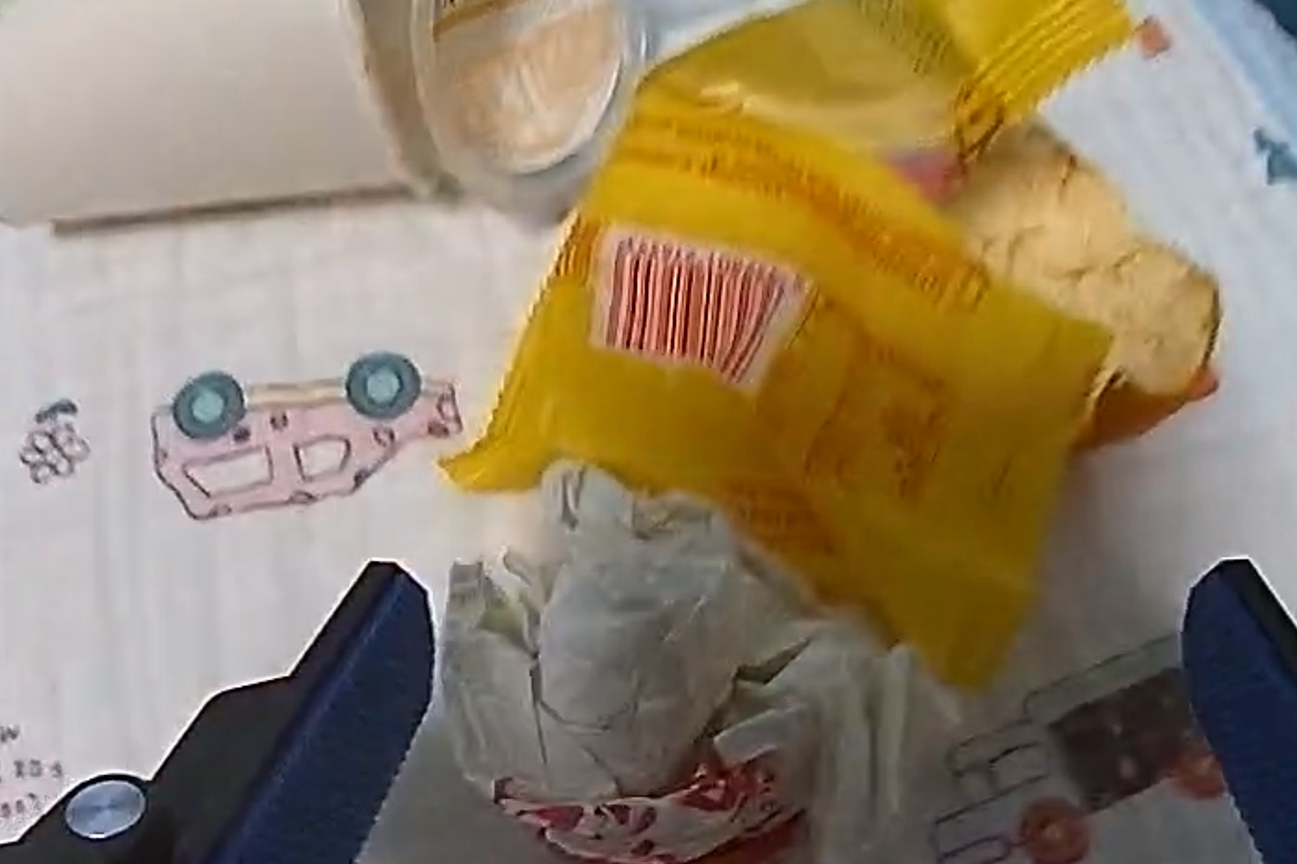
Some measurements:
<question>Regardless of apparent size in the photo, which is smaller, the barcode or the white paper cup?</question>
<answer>barcode</answer>
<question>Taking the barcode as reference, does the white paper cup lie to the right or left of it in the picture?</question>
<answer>left</answer>
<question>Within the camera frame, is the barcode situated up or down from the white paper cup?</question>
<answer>down</answer>
